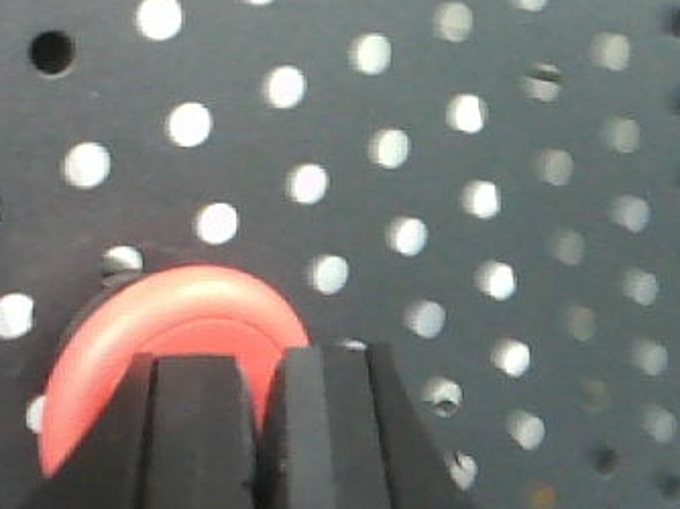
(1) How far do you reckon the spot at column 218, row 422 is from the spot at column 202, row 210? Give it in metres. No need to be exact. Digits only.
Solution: 0.06
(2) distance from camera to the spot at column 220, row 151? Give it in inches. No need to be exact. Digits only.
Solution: 6
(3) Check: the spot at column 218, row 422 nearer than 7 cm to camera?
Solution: Nope
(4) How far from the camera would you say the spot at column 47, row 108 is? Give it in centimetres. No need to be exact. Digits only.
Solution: 13
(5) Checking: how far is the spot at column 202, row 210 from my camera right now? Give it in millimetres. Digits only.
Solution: 149
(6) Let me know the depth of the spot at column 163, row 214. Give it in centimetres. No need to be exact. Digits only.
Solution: 15
